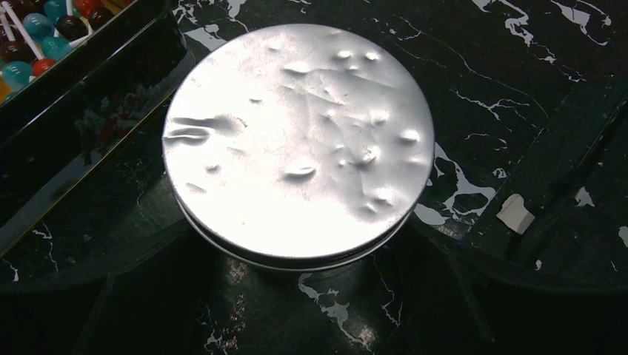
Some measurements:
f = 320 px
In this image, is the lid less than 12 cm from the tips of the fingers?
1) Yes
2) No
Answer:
1
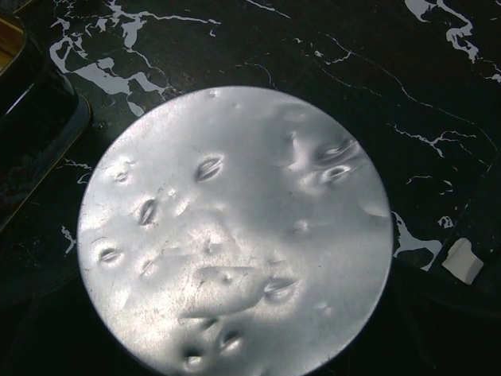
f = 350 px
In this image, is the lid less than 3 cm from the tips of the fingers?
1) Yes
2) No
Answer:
2
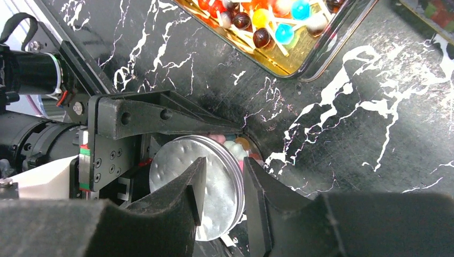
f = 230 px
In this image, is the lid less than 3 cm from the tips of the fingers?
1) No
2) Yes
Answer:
1
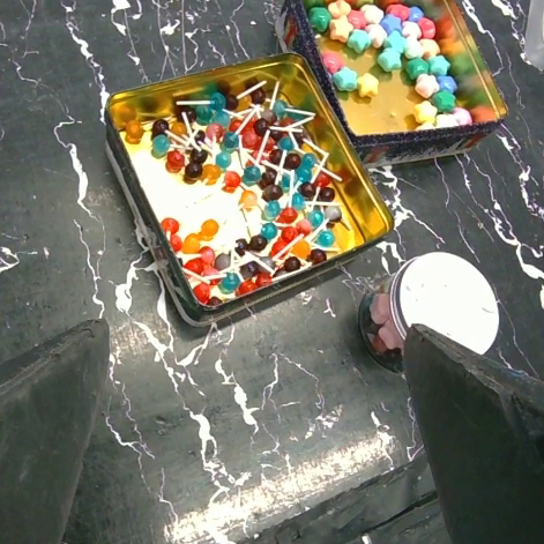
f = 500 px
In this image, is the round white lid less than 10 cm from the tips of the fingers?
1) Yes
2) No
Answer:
2
